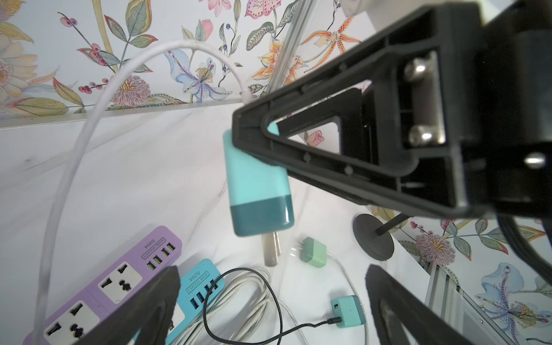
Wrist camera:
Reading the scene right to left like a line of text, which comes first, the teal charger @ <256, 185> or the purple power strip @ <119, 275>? The teal charger.
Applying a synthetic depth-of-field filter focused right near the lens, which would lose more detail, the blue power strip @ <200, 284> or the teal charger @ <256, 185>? The blue power strip.
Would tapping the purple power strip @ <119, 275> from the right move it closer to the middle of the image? No.
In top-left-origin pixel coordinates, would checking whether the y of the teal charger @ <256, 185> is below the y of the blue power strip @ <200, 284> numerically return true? Yes.
